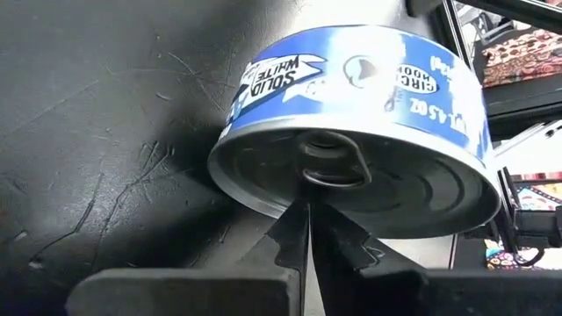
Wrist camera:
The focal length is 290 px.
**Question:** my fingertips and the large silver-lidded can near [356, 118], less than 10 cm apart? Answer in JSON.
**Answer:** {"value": true}

